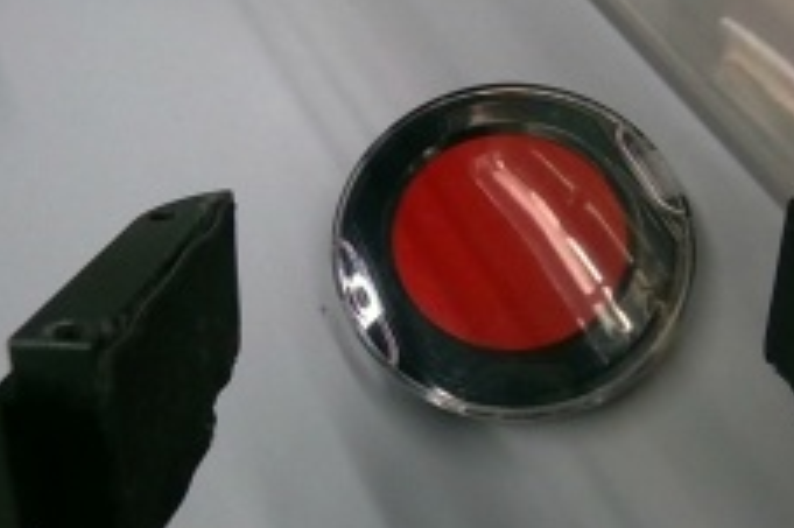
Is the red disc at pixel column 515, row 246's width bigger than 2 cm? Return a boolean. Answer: True
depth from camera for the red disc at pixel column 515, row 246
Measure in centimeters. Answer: 13.1 cm
